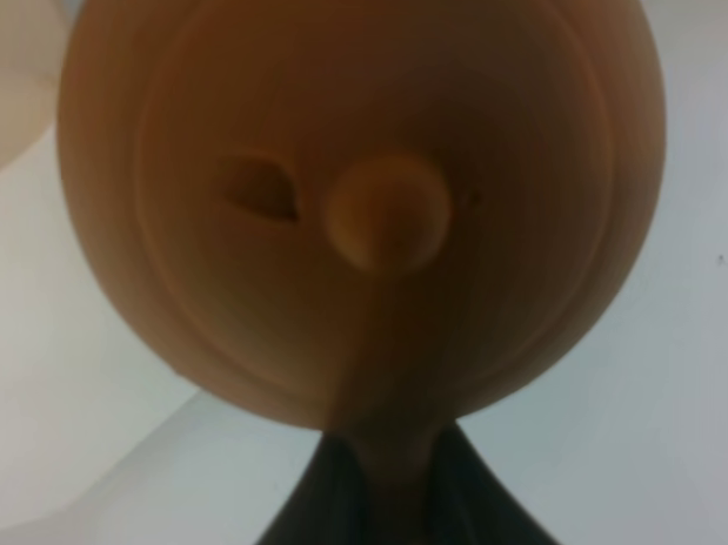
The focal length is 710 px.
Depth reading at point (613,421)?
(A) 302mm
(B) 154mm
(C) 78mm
(A) 302mm
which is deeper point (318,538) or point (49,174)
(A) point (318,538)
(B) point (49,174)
(B) point (49,174)
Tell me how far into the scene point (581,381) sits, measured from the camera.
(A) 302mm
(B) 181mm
(A) 302mm
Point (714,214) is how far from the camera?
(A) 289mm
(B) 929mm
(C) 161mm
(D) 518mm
(A) 289mm
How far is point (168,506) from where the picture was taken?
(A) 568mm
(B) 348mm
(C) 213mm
(B) 348mm
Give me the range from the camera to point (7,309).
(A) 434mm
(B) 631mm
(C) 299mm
(C) 299mm
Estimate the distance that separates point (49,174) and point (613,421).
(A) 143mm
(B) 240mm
(B) 240mm
